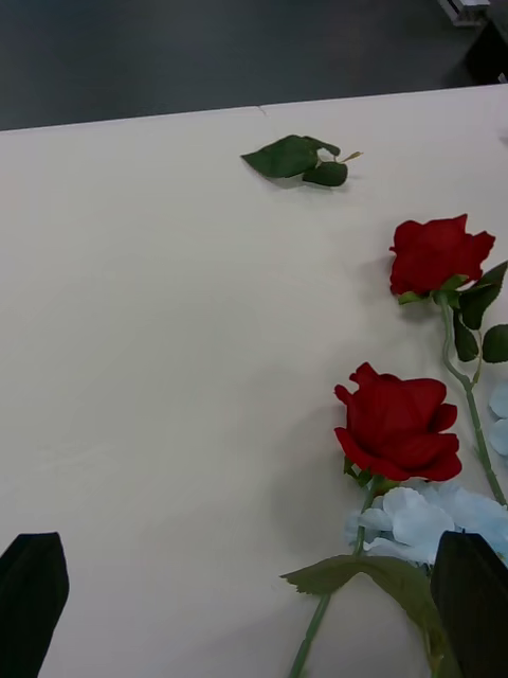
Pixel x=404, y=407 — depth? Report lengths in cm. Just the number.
27

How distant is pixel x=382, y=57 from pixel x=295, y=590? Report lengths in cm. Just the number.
218

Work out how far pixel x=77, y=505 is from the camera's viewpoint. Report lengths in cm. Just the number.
27

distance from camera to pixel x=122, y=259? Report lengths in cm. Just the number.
34

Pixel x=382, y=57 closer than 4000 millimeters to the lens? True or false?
true

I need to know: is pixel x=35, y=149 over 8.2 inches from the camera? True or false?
true

